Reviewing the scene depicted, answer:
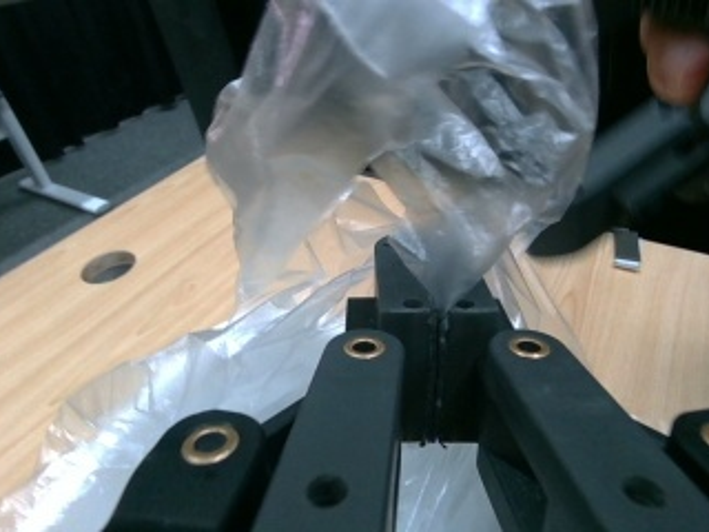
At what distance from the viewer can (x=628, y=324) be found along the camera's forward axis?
36.1 cm

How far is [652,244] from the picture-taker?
0.430m

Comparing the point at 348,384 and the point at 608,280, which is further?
the point at 608,280

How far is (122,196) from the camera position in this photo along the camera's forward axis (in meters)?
1.860

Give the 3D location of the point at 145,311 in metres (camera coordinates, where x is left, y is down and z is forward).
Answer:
(0.178, 0.039, 0.419)

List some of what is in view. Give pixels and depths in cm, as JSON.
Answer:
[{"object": "bag", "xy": [386, 134], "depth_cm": 9.2}]

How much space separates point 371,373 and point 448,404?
0.026 metres

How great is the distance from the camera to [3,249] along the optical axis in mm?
1702

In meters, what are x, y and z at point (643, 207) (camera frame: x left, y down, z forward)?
(-0.071, -0.014, 0.114)

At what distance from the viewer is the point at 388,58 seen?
85 millimetres

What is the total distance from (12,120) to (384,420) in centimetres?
218.7

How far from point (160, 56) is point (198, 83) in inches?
48.11

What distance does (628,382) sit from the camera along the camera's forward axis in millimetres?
321

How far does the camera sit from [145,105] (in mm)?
2481

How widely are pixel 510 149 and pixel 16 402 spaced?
1.309ft

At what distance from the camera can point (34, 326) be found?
41.5cm

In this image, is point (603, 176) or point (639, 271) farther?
point (639, 271)

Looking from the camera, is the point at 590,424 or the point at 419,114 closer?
the point at 590,424
